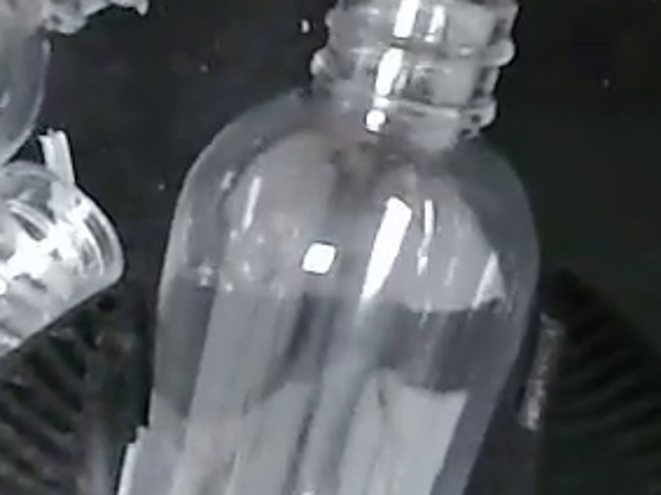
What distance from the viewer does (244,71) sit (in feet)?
0.43

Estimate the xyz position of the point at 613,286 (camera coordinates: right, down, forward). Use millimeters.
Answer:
(37, 5, 144)

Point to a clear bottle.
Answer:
(346,325)

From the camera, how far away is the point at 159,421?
0.388ft

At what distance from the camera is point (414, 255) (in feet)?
0.34

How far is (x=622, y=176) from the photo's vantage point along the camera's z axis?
0.14m

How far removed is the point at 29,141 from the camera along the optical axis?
5.24 inches

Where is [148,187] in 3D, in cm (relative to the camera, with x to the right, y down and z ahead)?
(-2.4, -0.8, 13.8)

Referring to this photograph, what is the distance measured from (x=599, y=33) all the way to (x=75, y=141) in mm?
66

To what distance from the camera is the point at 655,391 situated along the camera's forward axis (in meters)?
0.11

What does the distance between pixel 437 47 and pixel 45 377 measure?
0.05 metres

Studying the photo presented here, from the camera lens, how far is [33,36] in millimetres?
111

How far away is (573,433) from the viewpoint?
0.347 ft

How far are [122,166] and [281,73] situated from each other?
0.081ft

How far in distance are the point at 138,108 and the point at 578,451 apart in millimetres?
67
